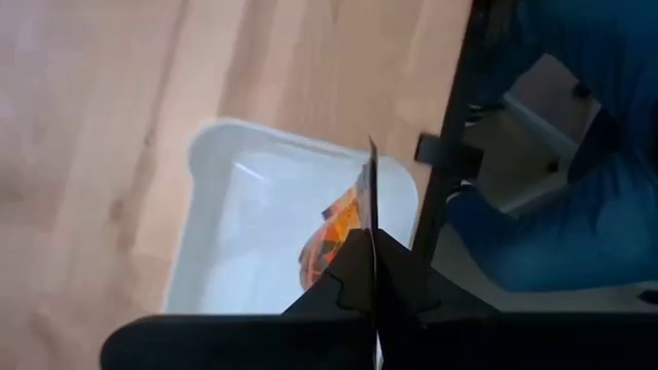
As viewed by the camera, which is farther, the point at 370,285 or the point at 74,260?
the point at 74,260

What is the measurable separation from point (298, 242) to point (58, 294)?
183 millimetres

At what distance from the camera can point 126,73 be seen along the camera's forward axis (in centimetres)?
25.2

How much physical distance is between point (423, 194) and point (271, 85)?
157 millimetres

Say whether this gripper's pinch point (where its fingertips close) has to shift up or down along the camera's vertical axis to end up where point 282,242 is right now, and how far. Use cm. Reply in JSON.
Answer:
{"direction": "down", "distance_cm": 2.5}

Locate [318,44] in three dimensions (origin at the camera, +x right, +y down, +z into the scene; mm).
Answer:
(-11, -119, 275)

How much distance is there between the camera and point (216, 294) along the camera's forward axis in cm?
26.5

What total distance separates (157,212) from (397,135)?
20.4 cm

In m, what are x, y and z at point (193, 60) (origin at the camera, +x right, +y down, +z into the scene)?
(-0.108, -0.101, 0.260)

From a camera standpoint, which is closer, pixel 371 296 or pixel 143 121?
pixel 371 296

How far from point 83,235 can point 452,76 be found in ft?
1.072

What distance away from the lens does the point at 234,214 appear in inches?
10.48

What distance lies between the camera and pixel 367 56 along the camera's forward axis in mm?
282

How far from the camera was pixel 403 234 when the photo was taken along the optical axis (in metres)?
0.287

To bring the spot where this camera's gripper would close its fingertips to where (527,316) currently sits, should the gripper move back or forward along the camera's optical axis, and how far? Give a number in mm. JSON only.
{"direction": "back", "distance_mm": 75}

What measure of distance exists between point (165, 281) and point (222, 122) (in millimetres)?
132

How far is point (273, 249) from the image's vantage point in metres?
0.271

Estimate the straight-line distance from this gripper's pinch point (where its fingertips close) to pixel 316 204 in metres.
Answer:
0.169

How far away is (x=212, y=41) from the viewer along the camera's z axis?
10.32 inches

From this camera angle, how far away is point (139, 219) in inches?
10.03

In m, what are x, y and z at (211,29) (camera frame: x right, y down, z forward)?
(-0.095, -0.126, 0.262)

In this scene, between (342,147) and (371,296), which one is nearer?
(371,296)

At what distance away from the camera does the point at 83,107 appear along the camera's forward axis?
248 millimetres

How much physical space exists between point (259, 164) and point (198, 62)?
9.3cm

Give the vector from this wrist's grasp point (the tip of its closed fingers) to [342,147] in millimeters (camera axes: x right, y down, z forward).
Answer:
(-1, -53, 170)
